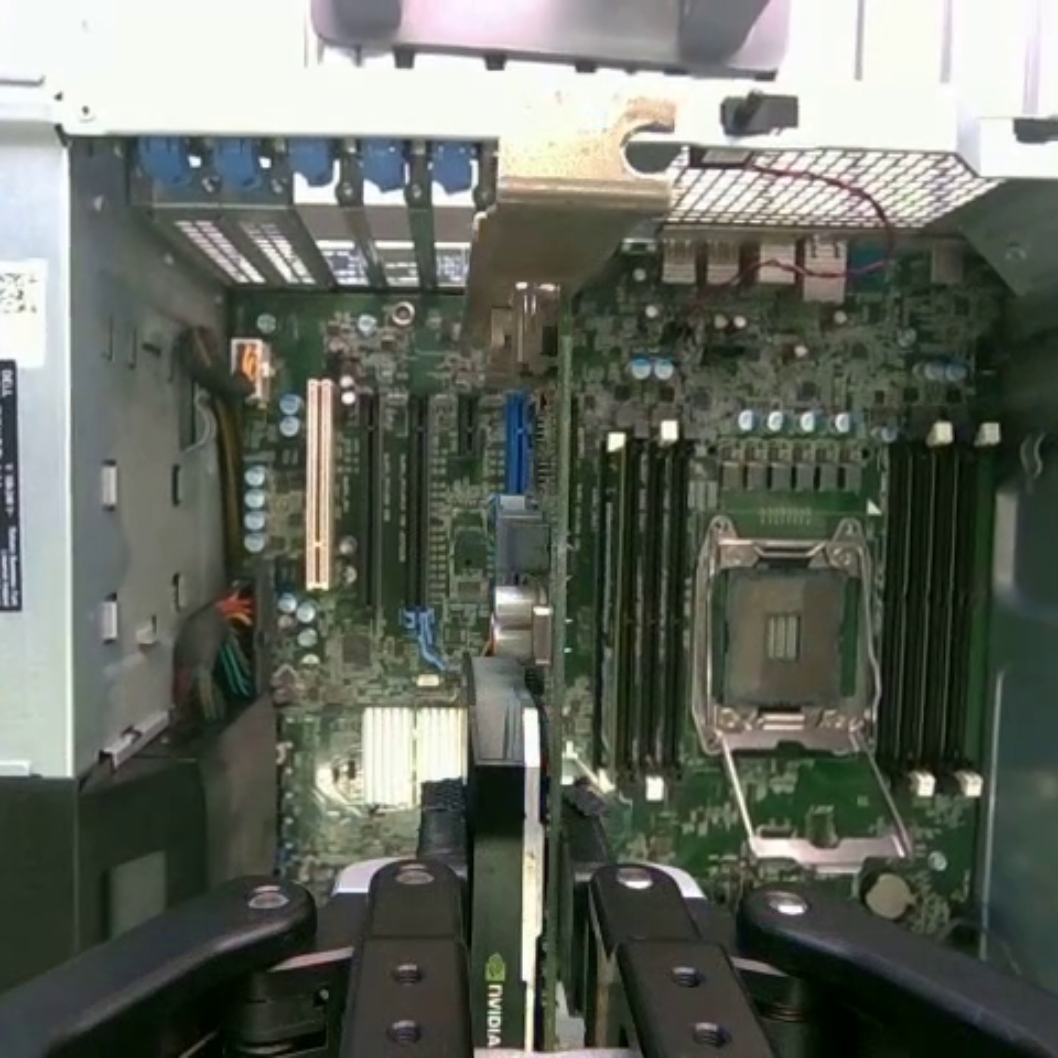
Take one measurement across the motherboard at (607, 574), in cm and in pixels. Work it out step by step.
Actual size ≈ 31.5 cm
Edges: (248, 560), (984, 590)
Size in the image = √((984 − 248)² + (590 − 560)²) = 737 px
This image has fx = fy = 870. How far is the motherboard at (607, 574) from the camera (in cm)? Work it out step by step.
Depth = focal length × actual size ÷ size in the image = 870 × 31.5 ÷ 737 = 37.2 cm
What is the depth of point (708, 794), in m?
0.376
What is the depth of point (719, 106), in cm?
21.5
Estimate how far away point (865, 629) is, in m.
0.373
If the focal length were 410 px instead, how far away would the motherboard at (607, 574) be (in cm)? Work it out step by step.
Depth = focal length × actual size ÷ size in the image = 410 × 31.5 ÷ 737 = 17.5 cm
